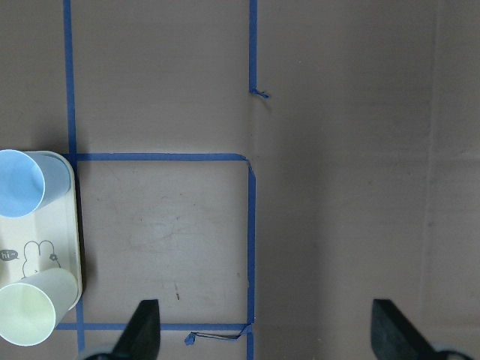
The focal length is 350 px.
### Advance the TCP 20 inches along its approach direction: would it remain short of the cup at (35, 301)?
no

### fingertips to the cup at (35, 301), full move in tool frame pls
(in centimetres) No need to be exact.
left: 29 centimetres / down: 14 centimetres / forward: 29 centimetres

